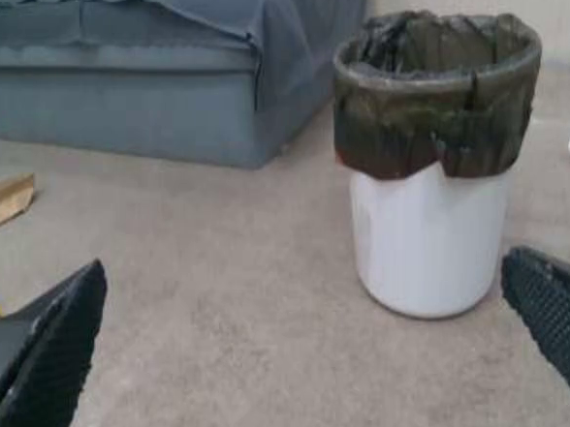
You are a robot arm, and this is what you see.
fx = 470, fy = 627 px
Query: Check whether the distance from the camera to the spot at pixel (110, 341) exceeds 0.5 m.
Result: yes
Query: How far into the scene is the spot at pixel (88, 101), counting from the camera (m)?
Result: 1.189 m
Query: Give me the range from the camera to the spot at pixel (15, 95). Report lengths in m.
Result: 1.296 m
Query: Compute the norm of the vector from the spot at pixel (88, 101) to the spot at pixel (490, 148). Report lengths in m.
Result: 0.977 m
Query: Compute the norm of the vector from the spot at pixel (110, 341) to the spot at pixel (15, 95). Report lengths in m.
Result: 0.898 m
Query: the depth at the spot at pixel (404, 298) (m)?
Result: 0.638 m
